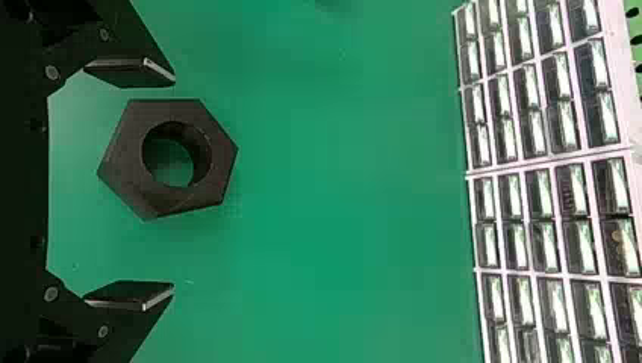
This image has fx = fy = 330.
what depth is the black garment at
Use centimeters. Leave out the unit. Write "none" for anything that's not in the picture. none
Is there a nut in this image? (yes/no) yes
